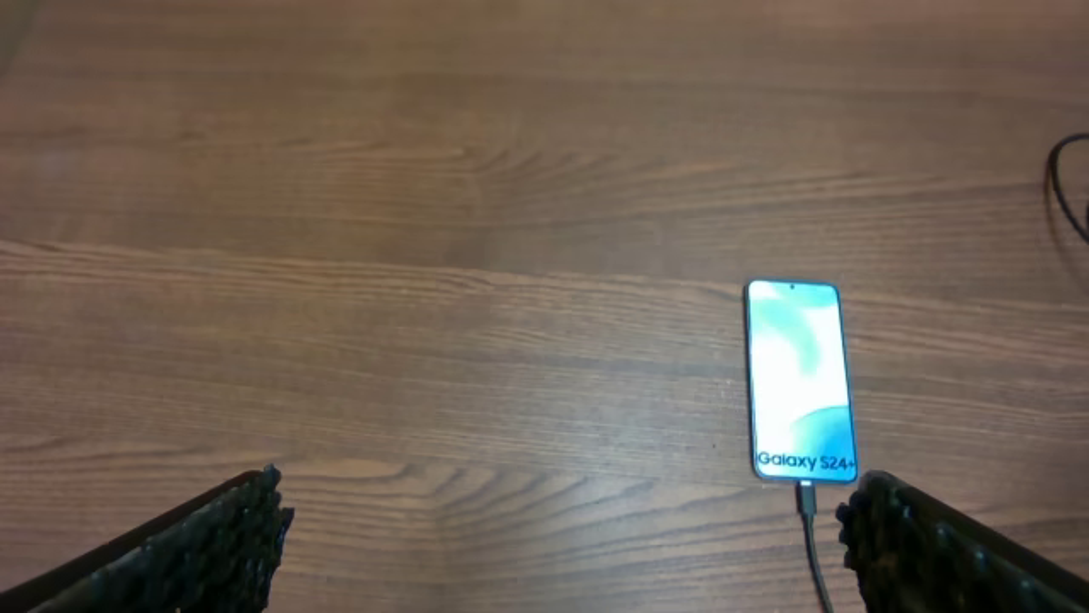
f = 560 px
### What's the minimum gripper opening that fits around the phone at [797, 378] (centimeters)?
It measures about 8.0 cm.

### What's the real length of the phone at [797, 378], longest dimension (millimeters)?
About 162 mm, I think.

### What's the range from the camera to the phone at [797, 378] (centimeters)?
Around 43.1 cm.

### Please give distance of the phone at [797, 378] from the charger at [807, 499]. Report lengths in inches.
It comes to 3.5 in.

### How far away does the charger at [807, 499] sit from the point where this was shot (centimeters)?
Its depth is about 40.2 cm.

